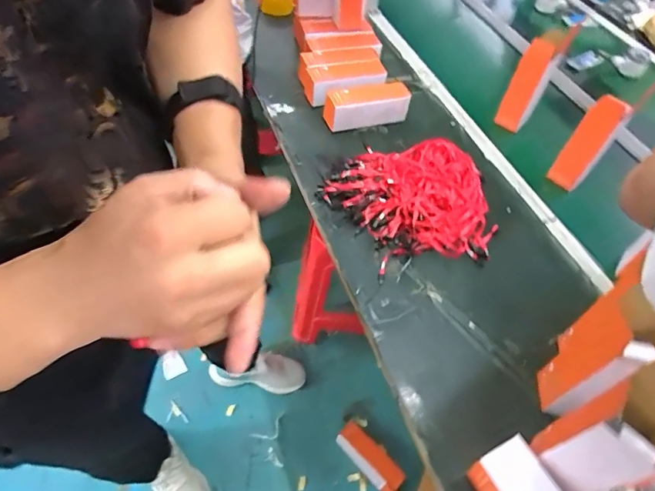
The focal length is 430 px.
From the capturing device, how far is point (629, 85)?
1200 millimetres

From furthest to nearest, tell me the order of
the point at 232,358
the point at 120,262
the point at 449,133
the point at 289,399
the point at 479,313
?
1. the point at 289,399
2. the point at 449,133
3. the point at 479,313
4. the point at 232,358
5. the point at 120,262

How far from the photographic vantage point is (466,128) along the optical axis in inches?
39.73

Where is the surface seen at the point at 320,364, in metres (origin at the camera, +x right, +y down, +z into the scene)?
(-0.022, 0.398, 1.456)

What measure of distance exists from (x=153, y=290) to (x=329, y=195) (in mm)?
603

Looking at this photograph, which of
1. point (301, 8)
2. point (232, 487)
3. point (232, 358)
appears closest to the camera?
point (232, 358)

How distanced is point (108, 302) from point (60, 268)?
0.113 feet

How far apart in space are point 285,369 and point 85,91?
116.9cm

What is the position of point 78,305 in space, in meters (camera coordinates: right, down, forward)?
(-0.137, 0.033, 0.241)

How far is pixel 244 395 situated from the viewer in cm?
137.6

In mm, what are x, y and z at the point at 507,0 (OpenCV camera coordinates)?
(917, -1245, 2194)

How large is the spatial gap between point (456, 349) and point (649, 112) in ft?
3.154

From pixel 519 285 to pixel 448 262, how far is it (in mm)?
123

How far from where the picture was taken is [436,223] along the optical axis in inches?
30.64

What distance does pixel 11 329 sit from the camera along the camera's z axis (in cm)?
24.0

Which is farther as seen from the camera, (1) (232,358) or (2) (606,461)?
(2) (606,461)

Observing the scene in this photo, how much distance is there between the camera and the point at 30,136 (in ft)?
0.818

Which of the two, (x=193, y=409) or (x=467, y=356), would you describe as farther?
(x=193, y=409)

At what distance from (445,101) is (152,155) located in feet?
2.824

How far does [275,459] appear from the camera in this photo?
126.2cm

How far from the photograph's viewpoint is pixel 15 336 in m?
0.240

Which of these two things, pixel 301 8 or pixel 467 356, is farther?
pixel 301 8

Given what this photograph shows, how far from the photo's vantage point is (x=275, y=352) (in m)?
1.416
